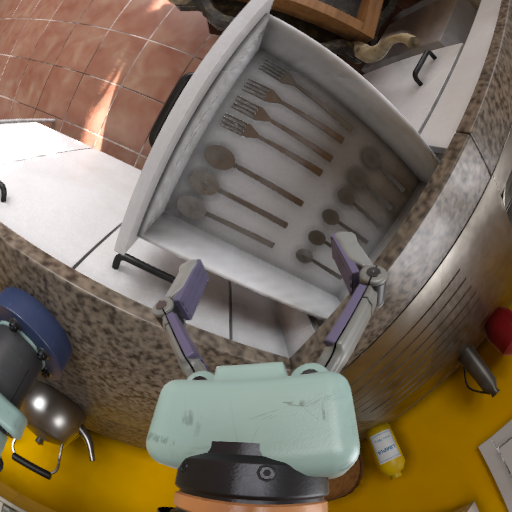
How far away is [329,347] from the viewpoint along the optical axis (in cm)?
7.0

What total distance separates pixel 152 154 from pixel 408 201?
47.3cm

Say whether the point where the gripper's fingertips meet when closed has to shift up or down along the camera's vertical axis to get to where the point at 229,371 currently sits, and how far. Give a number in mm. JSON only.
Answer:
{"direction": "down", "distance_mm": 29}

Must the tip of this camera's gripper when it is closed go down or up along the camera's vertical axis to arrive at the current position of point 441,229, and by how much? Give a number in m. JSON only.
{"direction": "up", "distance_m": 0.040}

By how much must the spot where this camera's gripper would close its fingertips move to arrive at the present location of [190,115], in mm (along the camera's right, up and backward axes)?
(-79, 161, -96)

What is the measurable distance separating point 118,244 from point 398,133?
0.434 meters

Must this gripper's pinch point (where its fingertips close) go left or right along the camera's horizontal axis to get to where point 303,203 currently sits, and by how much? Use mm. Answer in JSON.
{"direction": "right", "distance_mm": 78}

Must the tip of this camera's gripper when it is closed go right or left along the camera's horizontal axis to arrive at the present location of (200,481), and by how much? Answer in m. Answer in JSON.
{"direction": "left", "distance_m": 0.017}

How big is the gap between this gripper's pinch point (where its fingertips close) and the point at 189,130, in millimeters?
202

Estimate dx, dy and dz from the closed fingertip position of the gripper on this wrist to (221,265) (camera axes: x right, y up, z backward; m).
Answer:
(-0.056, -0.010, -0.213)

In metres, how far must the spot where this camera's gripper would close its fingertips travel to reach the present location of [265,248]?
0.309

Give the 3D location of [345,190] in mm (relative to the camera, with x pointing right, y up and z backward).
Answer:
(161, 118, -394)

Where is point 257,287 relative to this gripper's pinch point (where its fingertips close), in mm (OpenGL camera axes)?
(-3, -42, -217)

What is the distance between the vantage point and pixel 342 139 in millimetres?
354

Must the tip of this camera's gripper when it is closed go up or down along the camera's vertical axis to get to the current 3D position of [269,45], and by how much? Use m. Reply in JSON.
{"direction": "up", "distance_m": 0.314}

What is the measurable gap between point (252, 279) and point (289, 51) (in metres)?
0.349

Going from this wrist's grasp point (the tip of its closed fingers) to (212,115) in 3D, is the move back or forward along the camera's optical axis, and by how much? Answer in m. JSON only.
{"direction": "forward", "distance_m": 0.187}

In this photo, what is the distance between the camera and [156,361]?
0.998ft

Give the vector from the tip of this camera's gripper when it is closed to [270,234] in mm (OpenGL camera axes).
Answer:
(21, 43, -296)

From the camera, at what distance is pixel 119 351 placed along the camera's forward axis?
0.291m
